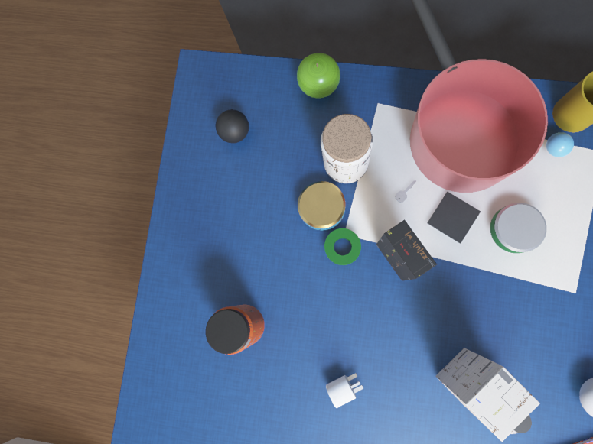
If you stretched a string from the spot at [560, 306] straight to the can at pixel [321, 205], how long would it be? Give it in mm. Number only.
442
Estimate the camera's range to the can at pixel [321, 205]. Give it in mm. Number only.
850
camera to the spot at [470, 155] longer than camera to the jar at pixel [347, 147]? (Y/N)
Y.
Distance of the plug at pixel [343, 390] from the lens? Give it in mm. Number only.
795
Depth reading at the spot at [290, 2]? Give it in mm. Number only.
1153
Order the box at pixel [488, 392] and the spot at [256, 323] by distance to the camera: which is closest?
box at pixel [488, 392]
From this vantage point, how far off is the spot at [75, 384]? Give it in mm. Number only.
1799
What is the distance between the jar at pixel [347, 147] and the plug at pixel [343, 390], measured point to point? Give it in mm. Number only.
395
